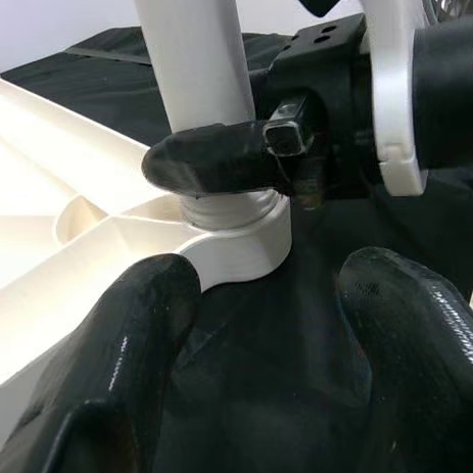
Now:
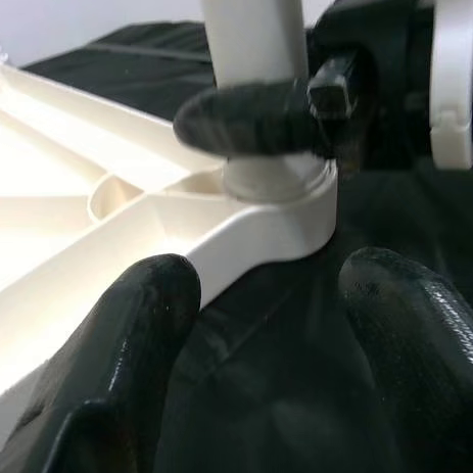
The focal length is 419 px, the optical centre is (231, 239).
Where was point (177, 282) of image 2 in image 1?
on the gripper
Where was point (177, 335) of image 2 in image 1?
on the gripper
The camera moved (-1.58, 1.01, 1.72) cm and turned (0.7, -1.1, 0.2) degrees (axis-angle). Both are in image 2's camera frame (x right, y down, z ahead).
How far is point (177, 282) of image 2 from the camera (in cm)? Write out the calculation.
Same point in image 1: it moves with the camera, so can't triangulate
Depth by eye ~ 8.5 cm
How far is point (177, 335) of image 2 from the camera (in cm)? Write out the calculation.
Same point in image 1: it moves with the camera, so can't triangulate
Depth by eye ~ 8.2 cm
